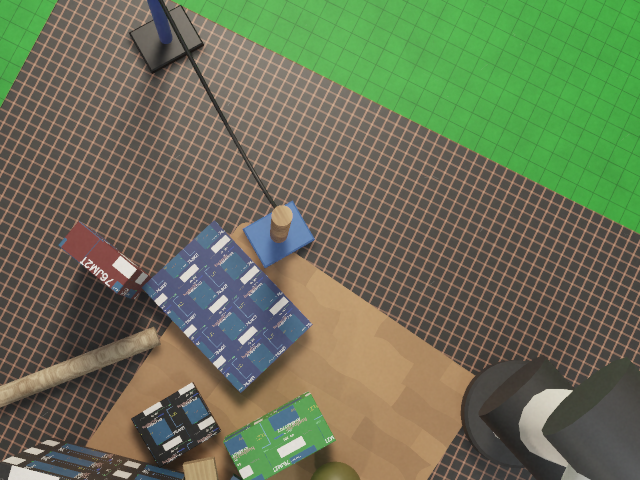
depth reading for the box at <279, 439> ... 1.4 m.
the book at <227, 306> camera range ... 1.4 m.
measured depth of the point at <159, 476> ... 1.4 m.
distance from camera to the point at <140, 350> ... 1.4 m.
